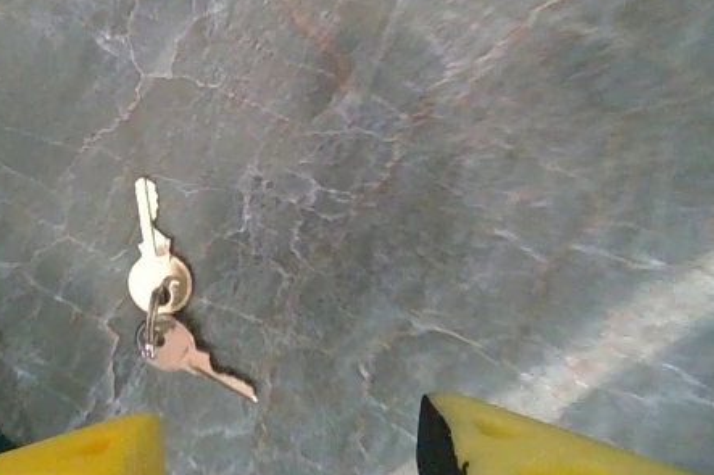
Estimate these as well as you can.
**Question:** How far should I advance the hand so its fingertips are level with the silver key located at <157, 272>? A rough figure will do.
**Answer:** 2 in.

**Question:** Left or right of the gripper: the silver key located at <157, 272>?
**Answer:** Left.

